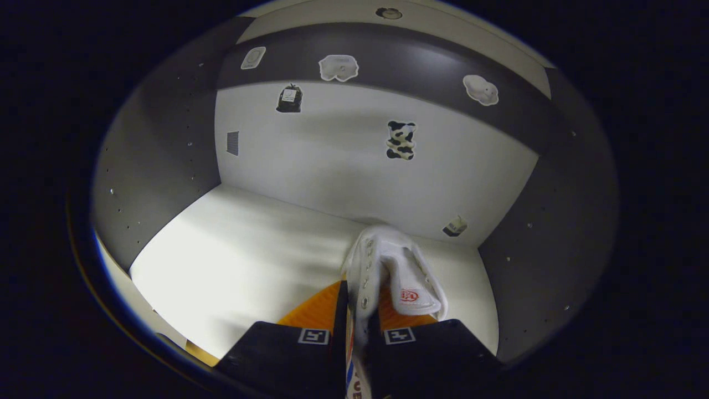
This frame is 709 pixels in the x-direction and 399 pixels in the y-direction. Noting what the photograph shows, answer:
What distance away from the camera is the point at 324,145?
20.0cm

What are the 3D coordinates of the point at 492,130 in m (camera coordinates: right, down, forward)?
(0.168, -0.102, 0.147)

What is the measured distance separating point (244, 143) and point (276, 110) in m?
0.08

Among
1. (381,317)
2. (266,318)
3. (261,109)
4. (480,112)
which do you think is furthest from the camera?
(261,109)

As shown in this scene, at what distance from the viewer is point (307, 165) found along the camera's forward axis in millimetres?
219

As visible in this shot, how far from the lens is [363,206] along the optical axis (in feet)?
0.80

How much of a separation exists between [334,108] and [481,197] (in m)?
0.23

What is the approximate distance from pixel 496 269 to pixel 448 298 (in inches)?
3.60

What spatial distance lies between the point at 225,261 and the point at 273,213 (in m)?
0.11

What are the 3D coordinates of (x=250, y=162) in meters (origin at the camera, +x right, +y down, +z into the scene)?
(-0.160, -0.071, 0.227)

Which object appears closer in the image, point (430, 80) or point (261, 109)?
point (430, 80)

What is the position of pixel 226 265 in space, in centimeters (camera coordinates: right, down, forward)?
(-14.6, 7.9, 14.7)

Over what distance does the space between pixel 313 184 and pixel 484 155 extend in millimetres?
231

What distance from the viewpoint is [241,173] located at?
240 mm

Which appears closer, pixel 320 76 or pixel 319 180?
pixel 320 76

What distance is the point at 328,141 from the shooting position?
0.643 feet

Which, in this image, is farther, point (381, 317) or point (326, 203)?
point (326, 203)

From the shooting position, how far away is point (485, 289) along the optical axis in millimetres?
177

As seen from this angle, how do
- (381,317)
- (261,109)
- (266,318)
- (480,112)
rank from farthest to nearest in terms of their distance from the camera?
(261,109)
(480,112)
(266,318)
(381,317)

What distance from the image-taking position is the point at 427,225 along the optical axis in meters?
0.24

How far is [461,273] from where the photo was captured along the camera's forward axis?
0.672 ft

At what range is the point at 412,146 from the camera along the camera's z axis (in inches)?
7.22

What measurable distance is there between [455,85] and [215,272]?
14.07 inches
